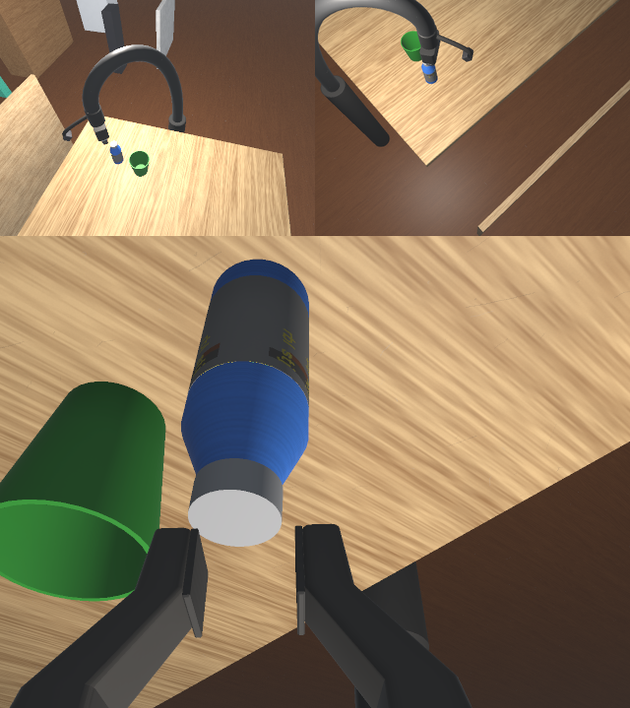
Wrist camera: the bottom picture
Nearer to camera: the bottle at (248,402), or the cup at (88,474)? the bottle
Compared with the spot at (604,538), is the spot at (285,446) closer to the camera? yes
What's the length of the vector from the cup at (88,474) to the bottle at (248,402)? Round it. around 10 centimeters
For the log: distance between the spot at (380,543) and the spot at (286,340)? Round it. around 23 centimeters
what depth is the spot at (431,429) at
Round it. around 32 centimeters
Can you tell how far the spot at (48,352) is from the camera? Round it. around 27 centimeters
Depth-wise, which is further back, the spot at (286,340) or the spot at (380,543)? the spot at (380,543)
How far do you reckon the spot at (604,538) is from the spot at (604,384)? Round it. around 142 centimeters
